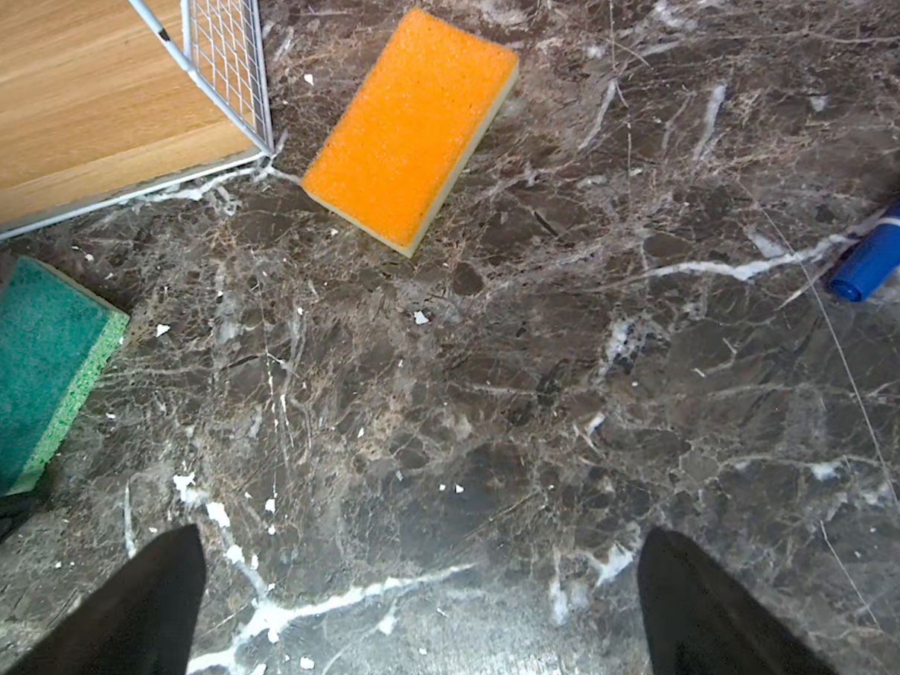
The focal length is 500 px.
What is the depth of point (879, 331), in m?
0.223
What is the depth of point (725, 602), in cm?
7.2
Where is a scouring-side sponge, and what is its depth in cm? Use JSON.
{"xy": [8, 401], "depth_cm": 26.9}
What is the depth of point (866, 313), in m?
0.225
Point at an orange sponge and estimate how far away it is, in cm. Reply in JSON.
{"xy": [385, 169], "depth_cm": 26.4}
